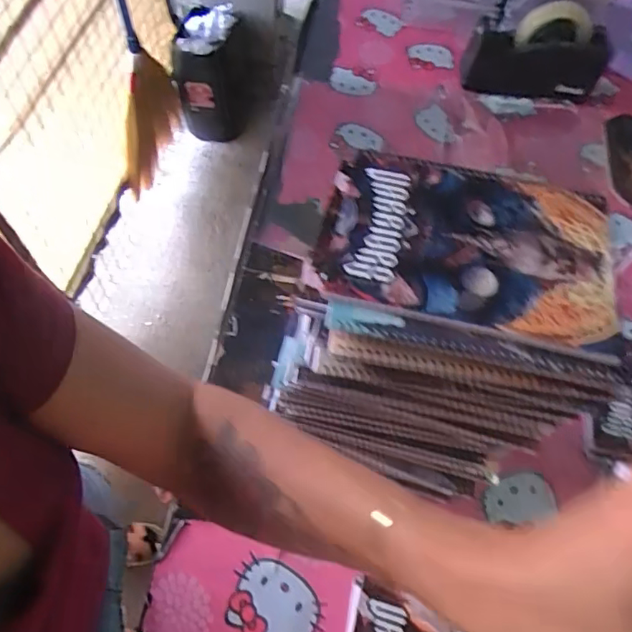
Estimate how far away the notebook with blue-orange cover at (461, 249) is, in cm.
40.6
